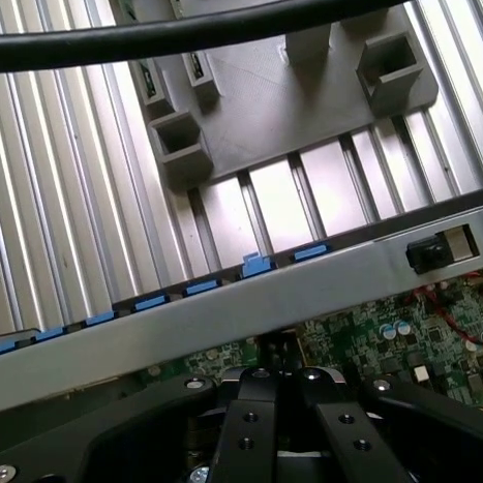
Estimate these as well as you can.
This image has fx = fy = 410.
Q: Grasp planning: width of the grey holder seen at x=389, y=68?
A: It measures about 1.6 inches.
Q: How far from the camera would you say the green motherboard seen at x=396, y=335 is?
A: About 10.1 inches from the camera.
